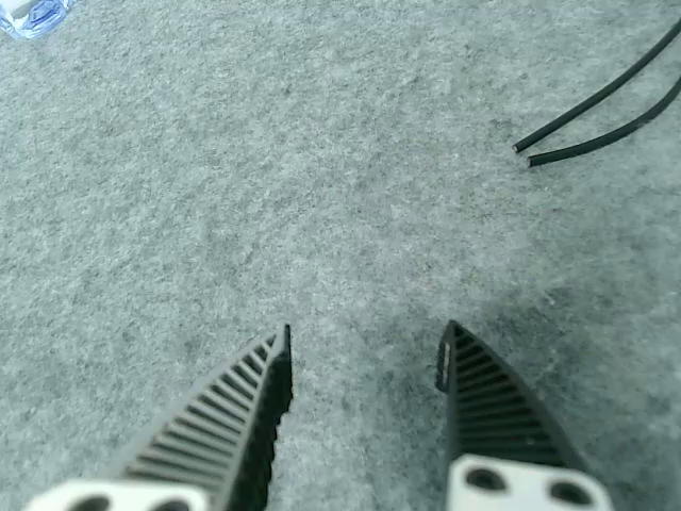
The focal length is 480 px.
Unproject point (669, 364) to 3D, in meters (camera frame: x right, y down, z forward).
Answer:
(0.104, 0.034, 0.151)

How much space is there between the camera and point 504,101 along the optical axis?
21.2cm

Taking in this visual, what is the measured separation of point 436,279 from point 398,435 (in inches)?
2.32

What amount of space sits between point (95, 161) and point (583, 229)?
250mm

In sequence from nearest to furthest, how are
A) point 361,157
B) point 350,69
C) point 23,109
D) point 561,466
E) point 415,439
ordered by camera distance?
point 561,466 → point 415,439 → point 361,157 → point 350,69 → point 23,109

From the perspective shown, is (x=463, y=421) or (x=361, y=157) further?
(x=361, y=157)

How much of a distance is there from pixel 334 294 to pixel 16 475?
0.499 feet

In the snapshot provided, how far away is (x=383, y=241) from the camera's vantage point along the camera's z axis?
198mm

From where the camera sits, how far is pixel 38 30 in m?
0.35

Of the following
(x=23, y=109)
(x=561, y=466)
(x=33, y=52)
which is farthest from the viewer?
(x=33, y=52)

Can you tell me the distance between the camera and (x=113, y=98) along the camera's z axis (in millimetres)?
291

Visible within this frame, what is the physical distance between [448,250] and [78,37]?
1.006 ft

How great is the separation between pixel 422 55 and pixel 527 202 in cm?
9.8

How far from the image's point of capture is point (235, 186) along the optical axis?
0.762 feet

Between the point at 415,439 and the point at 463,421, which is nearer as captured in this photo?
the point at 463,421

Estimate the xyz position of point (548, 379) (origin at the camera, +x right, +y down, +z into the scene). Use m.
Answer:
(0.069, 0.041, 0.159)

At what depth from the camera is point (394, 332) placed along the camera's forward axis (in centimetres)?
18.0

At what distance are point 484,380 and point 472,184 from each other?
117mm

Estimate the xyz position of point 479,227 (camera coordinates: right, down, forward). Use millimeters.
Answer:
(56, -12, 189)

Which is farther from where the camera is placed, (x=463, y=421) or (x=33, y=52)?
(x=33, y=52)

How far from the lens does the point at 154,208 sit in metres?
0.24

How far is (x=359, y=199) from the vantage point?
210 mm

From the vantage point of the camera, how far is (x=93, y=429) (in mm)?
197
